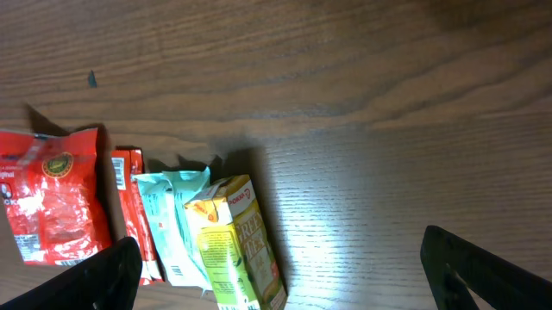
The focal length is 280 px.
Question: If you kept only the pixel columns with index above width / 2, would the pale green packet @ [159, 185] still be visible?
Answer: No.

Question: Reading across the image the way English is read, which one comes earlier, the package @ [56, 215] or the pale green packet @ [159, 185]?
Answer: The package.

